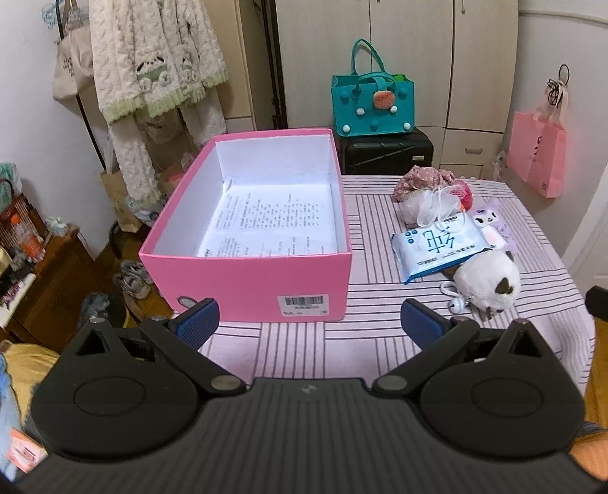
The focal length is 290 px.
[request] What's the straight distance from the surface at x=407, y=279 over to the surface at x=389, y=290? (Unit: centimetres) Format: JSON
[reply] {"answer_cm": 2.6}
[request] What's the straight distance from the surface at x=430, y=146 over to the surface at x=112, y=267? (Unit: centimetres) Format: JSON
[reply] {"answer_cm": 158.5}
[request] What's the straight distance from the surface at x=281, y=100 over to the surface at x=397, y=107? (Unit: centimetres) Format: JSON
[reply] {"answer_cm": 46.3}
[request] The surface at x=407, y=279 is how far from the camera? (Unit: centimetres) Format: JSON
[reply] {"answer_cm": 32.8}
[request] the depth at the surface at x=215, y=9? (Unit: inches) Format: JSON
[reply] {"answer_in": 32.8}
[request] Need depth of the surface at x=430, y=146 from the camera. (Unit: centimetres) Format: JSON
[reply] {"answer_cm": 93.2}
